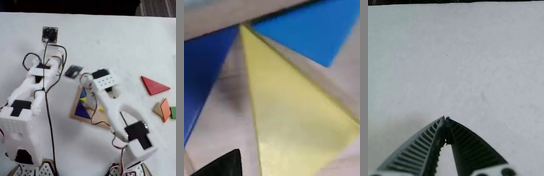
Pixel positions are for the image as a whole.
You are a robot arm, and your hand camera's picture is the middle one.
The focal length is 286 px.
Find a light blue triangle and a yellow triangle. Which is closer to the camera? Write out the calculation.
Light blue triangle: at (326, 21), depth ≈ 11.8 cm
Yellow triangle: at (296, 129), depth ≈ 14.3 cm
Compare the depths: 11.8 < 14.3
Closer: light blue triangle
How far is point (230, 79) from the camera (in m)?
0.14
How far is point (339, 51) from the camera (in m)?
0.13
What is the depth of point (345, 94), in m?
0.14
